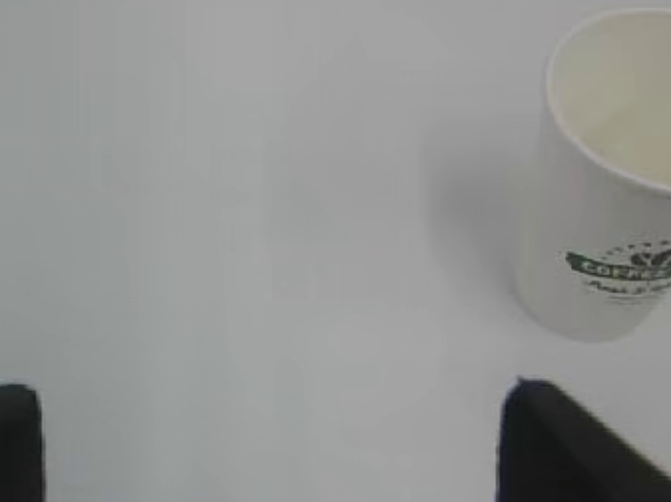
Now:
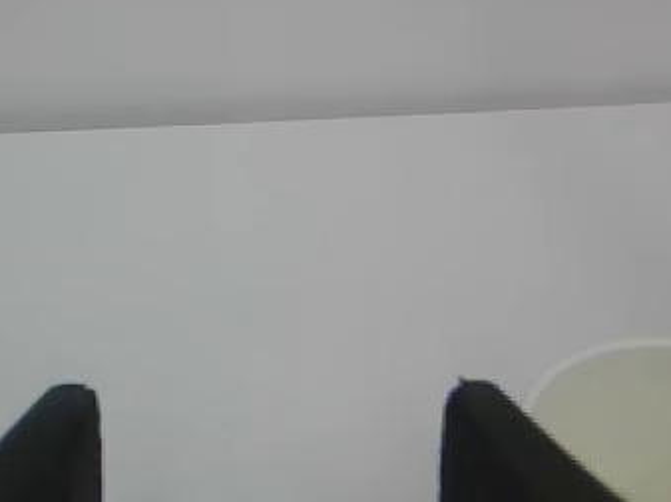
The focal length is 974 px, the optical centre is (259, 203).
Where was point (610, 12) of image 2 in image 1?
out of view
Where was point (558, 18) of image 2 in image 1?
out of view
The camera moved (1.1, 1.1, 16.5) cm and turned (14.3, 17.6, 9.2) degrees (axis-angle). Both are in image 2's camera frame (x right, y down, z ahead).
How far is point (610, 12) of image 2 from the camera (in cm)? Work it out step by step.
Same point in image 1: out of view, so can't triangulate
Depth by eye ≈ 59.8 cm
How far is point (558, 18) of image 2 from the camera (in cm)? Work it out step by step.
Same point in image 1: out of view, so can't triangulate
Depth by eye ≈ 59.4 cm
